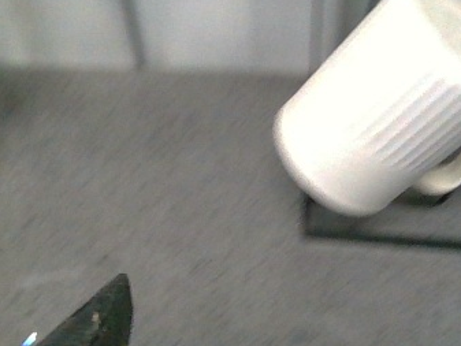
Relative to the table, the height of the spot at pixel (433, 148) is 107 mm.
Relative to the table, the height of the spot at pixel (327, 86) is 124 mm.
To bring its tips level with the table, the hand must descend 209 mm.
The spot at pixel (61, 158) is 0 mm above the table.
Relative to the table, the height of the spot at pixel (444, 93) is 141 mm.
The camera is 301 mm above the table.
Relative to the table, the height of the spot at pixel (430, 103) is 134 mm.
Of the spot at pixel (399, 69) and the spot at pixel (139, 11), the spot at pixel (139, 11) is lower.
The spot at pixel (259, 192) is 0 mm above the table.
